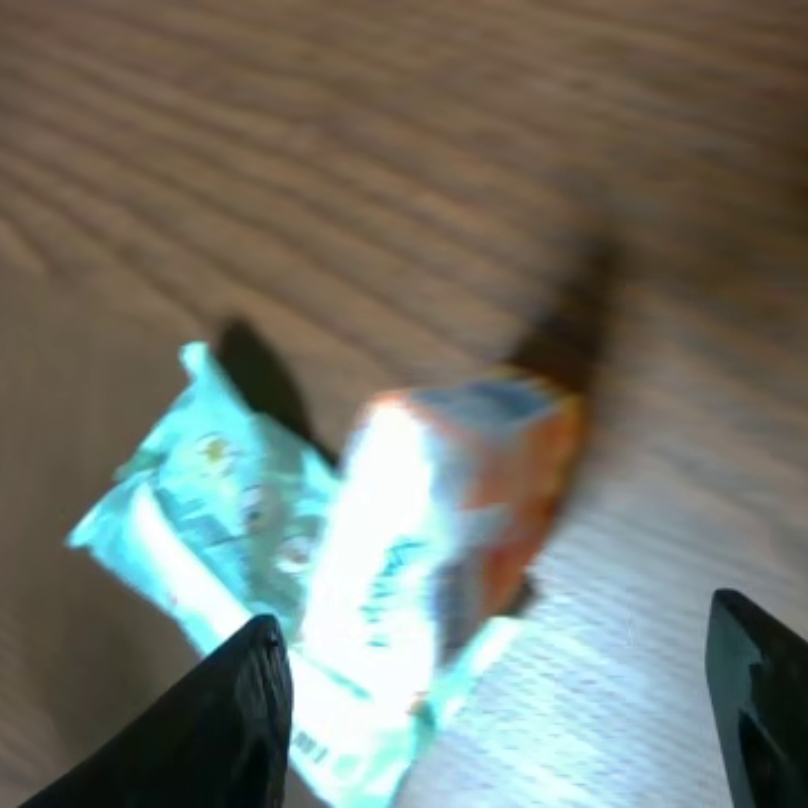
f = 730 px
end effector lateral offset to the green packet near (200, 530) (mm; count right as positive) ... -74
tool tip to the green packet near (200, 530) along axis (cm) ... 9.0
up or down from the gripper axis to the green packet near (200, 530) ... down
